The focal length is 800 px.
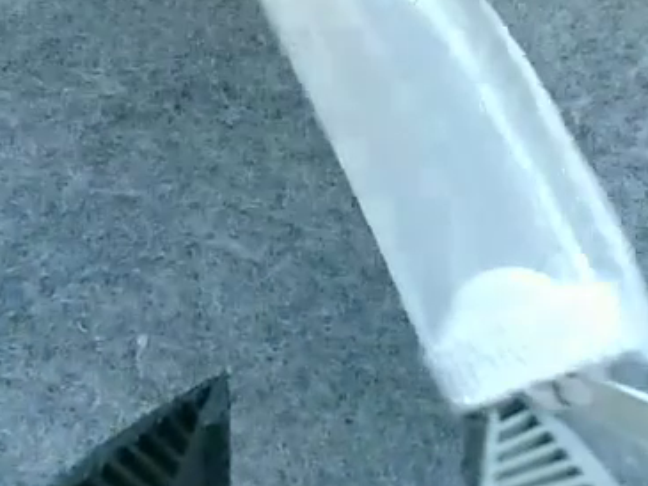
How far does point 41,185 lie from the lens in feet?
0.843

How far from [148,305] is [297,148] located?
0.229 feet

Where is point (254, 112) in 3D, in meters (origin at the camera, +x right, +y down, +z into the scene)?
(-0.023, -0.043, 0.264)

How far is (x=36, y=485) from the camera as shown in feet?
0.762

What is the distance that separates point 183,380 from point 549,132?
0.145 meters

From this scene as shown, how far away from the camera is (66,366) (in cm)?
24.2

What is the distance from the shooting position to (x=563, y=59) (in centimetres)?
26.6

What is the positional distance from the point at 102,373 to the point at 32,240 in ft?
0.163

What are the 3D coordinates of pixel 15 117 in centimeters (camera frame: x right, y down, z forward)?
(-10.3, -4.2, 26.3)

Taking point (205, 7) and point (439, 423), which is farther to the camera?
point (205, 7)

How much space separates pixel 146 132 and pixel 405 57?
138mm

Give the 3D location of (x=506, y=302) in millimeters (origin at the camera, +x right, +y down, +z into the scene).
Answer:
(28, 9, 128)

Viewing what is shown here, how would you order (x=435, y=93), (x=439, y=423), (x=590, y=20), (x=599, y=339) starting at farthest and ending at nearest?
(x=590, y=20)
(x=439, y=423)
(x=435, y=93)
(x=599, y=339)

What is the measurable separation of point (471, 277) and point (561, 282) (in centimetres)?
1.4

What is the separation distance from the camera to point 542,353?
122 mm

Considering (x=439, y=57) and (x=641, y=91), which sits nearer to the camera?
(x=439, y=57)

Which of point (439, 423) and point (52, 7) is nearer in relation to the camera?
point (439, 423)

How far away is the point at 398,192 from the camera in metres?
0.142

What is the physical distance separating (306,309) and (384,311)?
0.024 m

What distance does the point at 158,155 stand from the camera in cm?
26.0

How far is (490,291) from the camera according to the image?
0.425 feet

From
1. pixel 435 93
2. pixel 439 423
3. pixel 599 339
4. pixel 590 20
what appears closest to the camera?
pixel 599 339

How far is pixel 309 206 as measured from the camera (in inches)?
10.05
